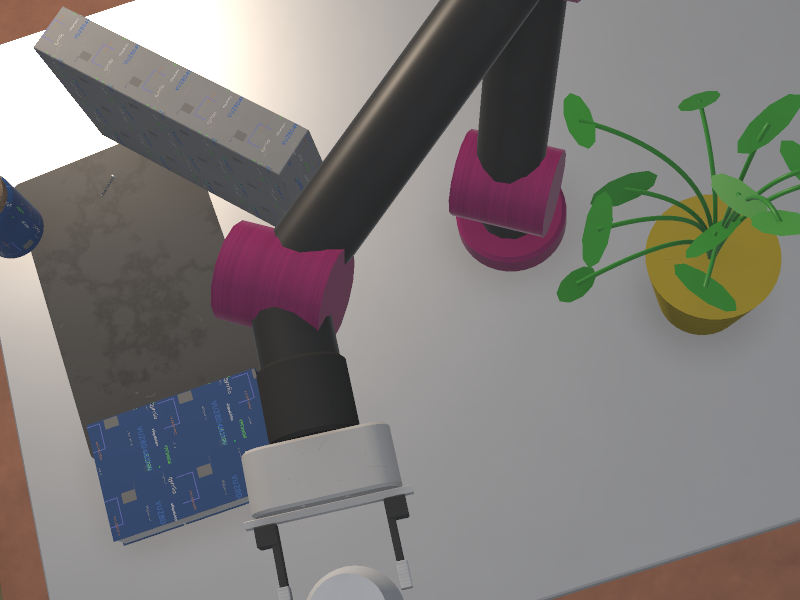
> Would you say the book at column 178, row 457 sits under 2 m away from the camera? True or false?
true
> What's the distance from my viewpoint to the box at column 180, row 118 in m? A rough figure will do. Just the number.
1.2
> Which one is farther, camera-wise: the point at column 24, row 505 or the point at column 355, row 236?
point at column 24, row 505
